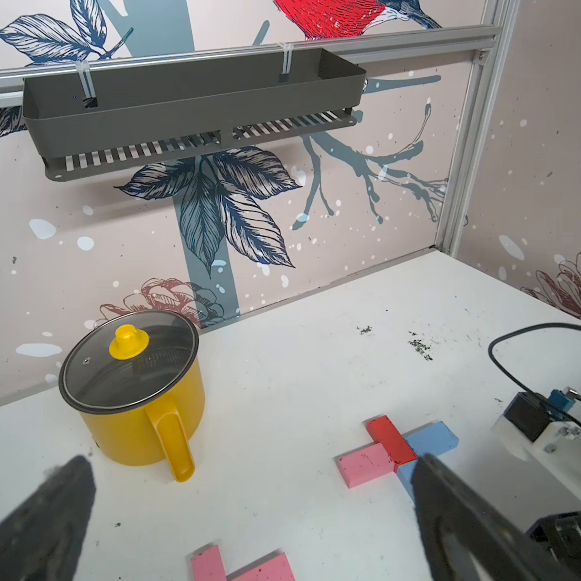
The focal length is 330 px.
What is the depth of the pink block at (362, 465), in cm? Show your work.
Physical span ≈ 6.3 cm
Edges: (341, 474), (389, 455)
Span in the image = sqrt((389 - 341)^2 + (474 - 455)^2) = 52 px
Distance from the camera = focal length * physical span / span in the image = 330 * 6.3 / 52 = 40.0 cm
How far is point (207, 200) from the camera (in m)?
0.578
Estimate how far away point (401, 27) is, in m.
0.574
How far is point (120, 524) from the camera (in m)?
0.373
